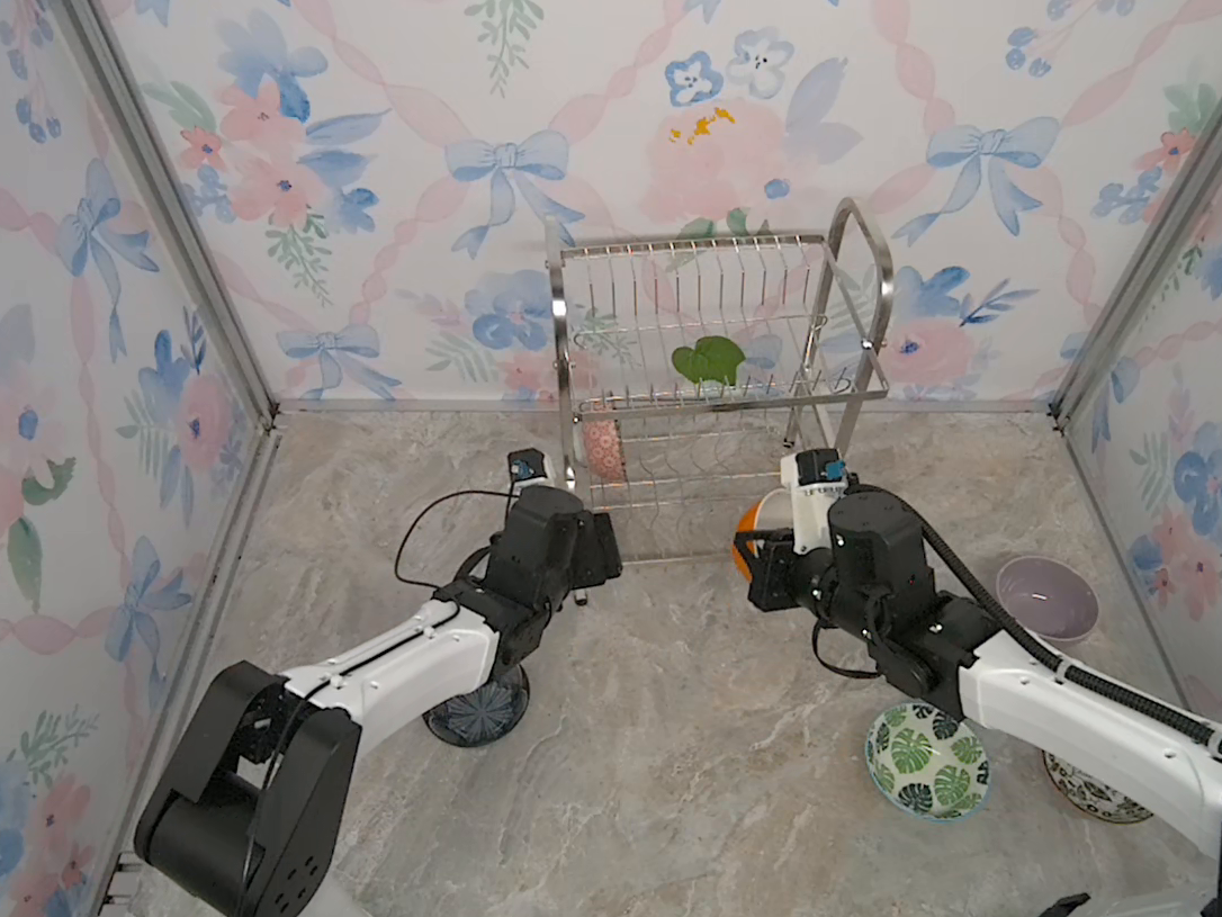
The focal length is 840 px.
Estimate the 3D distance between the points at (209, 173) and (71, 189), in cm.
16.5
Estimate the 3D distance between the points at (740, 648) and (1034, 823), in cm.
34.6
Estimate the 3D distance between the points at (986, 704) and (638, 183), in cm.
70.6
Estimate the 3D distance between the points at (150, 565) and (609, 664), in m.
0.550
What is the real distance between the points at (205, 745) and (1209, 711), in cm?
105.6
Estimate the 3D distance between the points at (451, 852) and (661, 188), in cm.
77.9
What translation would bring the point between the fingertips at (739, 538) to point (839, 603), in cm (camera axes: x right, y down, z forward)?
6.1, 4.6, -14.9
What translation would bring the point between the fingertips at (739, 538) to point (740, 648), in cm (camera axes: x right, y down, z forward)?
2.2, 13.7, 14.1
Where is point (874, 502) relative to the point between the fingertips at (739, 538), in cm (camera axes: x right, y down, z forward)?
8.0, -3.8, -18.2
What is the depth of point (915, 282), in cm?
111.3
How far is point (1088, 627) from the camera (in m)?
0.943
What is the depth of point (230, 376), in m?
1.178
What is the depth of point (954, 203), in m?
1.027
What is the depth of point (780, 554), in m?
0.740
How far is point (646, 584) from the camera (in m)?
1.039
